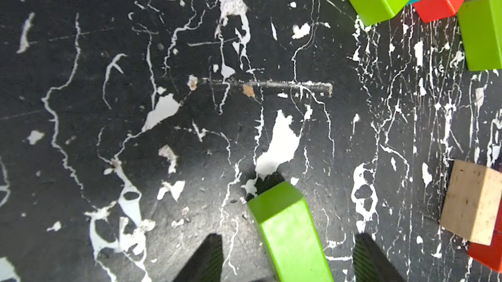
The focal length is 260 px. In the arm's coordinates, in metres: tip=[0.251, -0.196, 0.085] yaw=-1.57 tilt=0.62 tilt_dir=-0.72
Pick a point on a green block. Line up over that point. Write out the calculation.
Green block: pixel (290, 247)
Going straight down, the gripper lands at: (240, 187)
Gap right in the image: about 0.021 m
Gap up in the image: about -0.026 m
Image right, in the arm's axes = (cos(yaw), sin(yaw)) = (cos(-1.57), sin(-1.57)) = (0.001, -1.000)
Image up, in the arm's axes = (-sin(yaw), cos(yaw)) = (1.000, 0.001)
Move = gap right * image right + gap up * image up = 0.021 * (0.001, -1.000) + (-0.026) * (1.000, 0.001) = (-0.026, -0.021) m
Goal = tip + move = (0.251, -0.196) + (-0.026, -0.021) = (0.225, -0.217) m
Distance to move = sqrt((-0.026)^2 + (-0.021)^2) = 0.033 m
Lined up before moving (within 0.02 m)? 0.033 >= 0.02, so no
